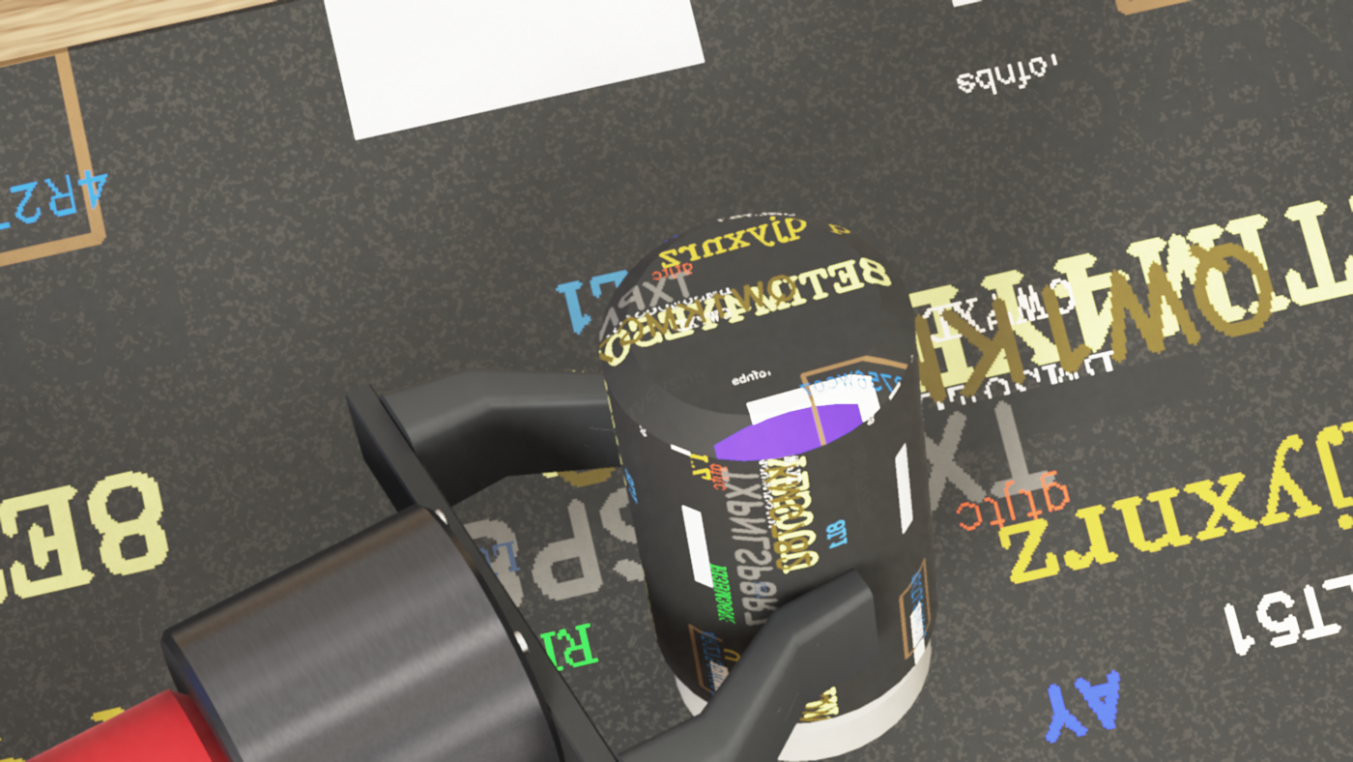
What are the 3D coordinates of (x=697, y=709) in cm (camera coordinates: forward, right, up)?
(73.6, 0.4, -6.9)

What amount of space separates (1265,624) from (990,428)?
0.256 ft

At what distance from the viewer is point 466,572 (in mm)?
663

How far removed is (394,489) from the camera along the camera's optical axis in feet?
2.347

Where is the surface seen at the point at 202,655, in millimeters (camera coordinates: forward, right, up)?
(658, -89, -52)

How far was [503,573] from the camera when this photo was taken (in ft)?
2.658

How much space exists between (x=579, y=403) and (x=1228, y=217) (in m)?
0.198

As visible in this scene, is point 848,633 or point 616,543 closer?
point 848,633

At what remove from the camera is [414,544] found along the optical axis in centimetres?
66.9

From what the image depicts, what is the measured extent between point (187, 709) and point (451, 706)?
0.169ft

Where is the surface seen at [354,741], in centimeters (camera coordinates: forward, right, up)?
(65.2, -6.0, -6.7)

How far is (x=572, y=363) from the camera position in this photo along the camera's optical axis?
821 millimetres

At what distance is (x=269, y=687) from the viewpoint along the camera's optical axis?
25.67 inches

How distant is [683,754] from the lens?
0.653 meters

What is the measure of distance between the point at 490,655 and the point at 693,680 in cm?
7.2

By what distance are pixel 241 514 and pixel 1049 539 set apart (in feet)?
0.616

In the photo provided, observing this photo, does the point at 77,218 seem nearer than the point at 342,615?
No

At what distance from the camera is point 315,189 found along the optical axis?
83.1 cm

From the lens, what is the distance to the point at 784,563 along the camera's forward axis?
672mm

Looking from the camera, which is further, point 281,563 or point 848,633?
point 281,563

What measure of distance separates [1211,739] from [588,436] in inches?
7.03
